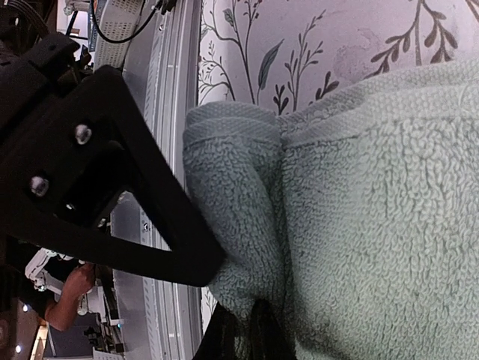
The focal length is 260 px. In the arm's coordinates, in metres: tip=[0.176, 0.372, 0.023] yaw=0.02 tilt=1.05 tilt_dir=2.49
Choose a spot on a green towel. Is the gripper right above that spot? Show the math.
Green towel: at (340, 205)
Spot straight below the gripper: (270, 300)
Gap right in the picture: about 0.034 m
Gap up in the picture: about 0.040 m
Picture right, in the arm's axes = (cos(yaw), sin(yaw)) = (cos(0.02), sin(0.02)) = (1.000, 0.020)
Picture up, in the arm's axes = (-sin(yaw), cos(yaw)) = (-0.020, 1.000)
Move = gap right * picture right + gap up * picture up = 0.034 * (1.000, 0.020) + 0.040 * (-0.020, 1.000) = (0.033, 0.041) m
Target = tip + move = (0.176, 0.372) + (0.033, 0.041) = (0.209, 0.413) m
Length of the move = sqrt(0.033^2 + 0.041^2) = 0.053 m
Lined up (within 0.02 m)? 0.053 >= 0.02, so no
